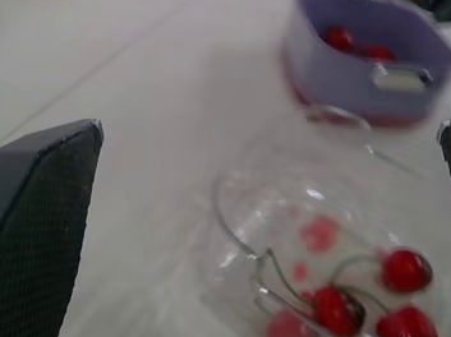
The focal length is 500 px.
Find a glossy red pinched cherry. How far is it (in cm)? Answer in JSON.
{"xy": [336, 309], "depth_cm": 27.8}
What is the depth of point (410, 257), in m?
0.311
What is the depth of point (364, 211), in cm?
36.7
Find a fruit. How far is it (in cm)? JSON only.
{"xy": [405, 328], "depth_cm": 27.3}
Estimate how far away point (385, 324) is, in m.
0.280
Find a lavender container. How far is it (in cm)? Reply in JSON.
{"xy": [387, 92], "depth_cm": 44.2}
